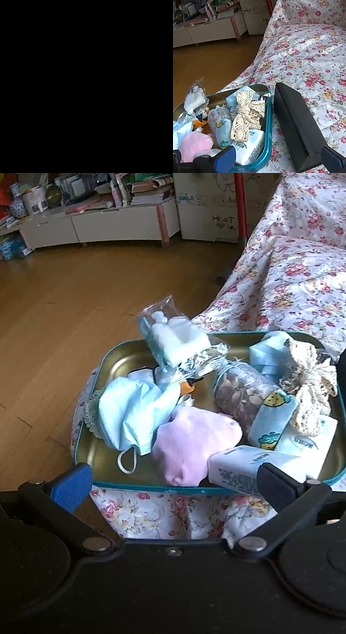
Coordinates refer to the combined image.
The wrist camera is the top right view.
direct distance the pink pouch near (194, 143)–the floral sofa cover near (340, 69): 0.386 metres
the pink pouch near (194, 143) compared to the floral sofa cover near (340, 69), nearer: the pink pouch
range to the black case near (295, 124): 0.242 metres
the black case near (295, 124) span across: 0.062 metres
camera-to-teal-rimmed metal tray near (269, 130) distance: 0.279 metres
